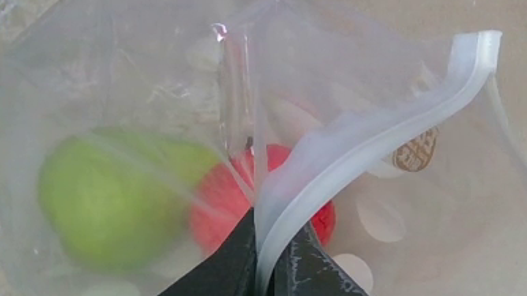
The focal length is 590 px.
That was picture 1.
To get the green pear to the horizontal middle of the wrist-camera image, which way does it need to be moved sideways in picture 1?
right
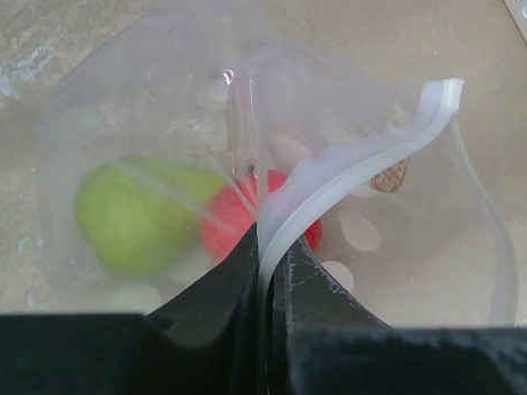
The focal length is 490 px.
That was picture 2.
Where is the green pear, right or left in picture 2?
left
